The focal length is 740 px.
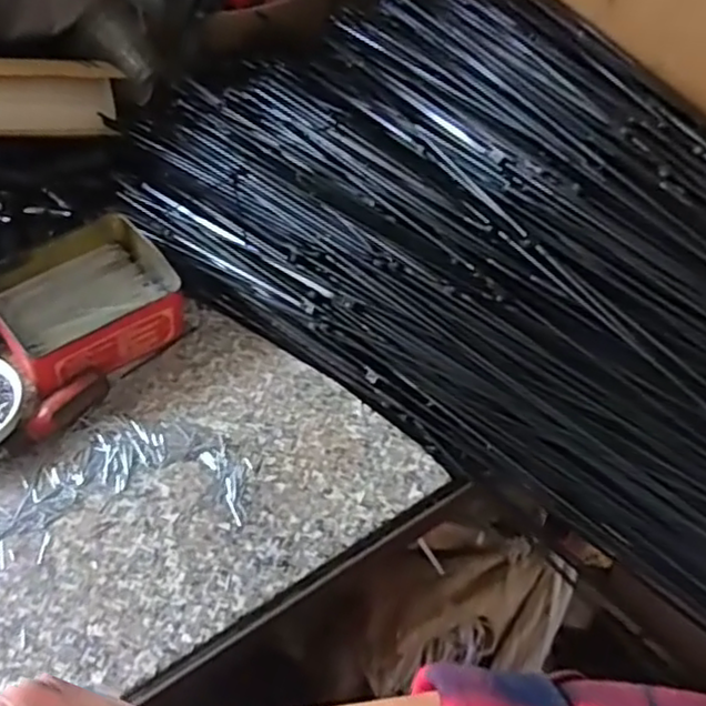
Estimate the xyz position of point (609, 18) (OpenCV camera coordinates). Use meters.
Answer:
(0.193, -0.265, 0.634)

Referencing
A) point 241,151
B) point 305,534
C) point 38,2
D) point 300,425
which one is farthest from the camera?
point 38,2

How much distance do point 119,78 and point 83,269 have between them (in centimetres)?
23.2

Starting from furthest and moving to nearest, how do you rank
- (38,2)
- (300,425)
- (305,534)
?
(38,2)
(300,425)
(305,534)

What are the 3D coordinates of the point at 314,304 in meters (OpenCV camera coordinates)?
(-0.031, -0.034, 0.518)

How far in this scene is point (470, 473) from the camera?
0.498 meters

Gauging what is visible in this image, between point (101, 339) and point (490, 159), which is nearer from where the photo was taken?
point (101, 339)

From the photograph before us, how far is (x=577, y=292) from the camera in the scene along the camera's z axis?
18.33 inches

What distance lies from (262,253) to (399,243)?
10.4 centimetres

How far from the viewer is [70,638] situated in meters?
0.390

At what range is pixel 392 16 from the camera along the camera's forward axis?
608 mm

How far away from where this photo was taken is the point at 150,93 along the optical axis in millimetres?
716

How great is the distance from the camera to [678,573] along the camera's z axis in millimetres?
436

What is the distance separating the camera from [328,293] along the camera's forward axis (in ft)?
1.704

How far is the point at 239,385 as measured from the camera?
1.681 feet

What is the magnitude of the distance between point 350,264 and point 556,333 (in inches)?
5.39

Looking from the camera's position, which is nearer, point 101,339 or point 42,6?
point 101,339

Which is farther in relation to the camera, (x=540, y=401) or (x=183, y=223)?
(x=183, y=223)

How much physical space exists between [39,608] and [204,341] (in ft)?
0.714

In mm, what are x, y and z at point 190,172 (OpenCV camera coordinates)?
(-134, -146, 582)

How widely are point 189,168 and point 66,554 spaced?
320mm

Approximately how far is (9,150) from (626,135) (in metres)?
0.461

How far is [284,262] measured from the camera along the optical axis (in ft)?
1.761
